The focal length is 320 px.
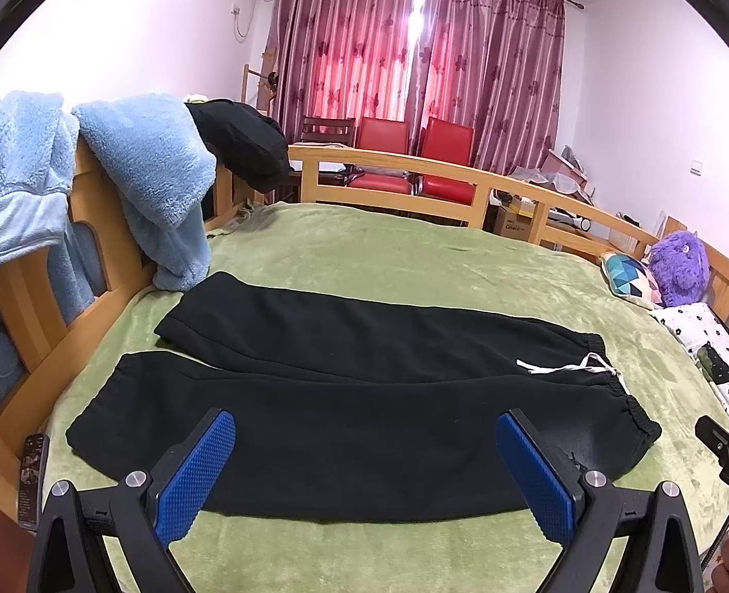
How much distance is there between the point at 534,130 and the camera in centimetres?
209.5

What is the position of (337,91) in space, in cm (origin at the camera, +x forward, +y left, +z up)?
(207.3, 20.8, 160.4)

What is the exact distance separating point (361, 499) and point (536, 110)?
2861mm

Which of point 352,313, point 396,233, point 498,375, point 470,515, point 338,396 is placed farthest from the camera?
point 396,233

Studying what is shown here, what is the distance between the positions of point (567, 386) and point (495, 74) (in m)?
2.54

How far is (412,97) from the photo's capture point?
201.9cm

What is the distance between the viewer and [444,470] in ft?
1.06

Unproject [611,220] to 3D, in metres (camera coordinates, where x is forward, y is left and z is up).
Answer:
(1.065, -1.105, 0.368)

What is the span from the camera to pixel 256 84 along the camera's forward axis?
2081mm

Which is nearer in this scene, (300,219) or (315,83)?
(300,219)

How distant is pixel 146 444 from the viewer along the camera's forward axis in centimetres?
28.8

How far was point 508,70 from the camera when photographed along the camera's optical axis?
6.125 ft

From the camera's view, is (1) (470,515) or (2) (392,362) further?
(2) (392,362)

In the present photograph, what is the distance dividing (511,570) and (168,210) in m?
0.73

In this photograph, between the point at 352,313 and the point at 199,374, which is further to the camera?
the point at 352,313

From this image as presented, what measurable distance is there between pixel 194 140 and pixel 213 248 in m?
0.38

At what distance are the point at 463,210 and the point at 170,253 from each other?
1.01 m

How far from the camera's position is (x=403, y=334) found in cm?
55.6

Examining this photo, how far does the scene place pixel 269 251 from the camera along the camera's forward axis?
844 millimetres

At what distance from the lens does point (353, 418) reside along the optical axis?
0.38m

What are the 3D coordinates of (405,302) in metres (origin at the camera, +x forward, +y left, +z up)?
(0.686, -0.090, -0.014)

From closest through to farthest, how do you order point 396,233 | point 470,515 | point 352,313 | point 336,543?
point 336,543 → point 470,515 → point 352,313 → point 396,233

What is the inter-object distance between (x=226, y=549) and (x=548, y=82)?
10.324 feet
